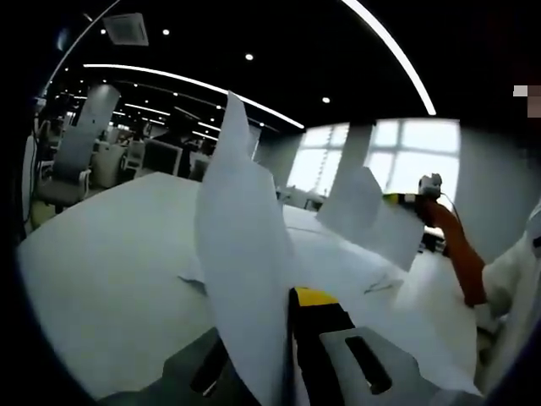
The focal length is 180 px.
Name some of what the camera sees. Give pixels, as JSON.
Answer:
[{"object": "desk", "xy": [93, 278]}]

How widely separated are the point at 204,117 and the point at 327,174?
488.4 centimetres

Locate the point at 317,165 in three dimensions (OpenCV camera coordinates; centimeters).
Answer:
(72.4, -90.8, 415.8)

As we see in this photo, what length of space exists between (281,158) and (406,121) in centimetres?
407.1

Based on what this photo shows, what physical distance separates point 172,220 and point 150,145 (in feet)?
5.177

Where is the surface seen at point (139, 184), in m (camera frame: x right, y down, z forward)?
(-0.452, -0.057, 0.402)

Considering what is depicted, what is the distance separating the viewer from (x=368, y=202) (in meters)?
0.456

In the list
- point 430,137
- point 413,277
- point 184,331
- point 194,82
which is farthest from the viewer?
point 194,82

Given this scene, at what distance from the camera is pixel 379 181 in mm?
2718

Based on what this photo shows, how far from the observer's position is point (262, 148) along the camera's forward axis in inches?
277.48

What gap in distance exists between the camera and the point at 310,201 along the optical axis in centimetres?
342.4

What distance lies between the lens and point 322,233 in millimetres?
626

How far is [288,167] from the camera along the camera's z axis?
17.010 ft

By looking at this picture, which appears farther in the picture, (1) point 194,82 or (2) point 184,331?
(1) point 194,82

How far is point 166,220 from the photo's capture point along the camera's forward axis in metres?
0.267

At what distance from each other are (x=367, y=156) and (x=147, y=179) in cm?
329.0

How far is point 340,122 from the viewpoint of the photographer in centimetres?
375.2

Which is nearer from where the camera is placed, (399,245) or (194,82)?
(399,245)
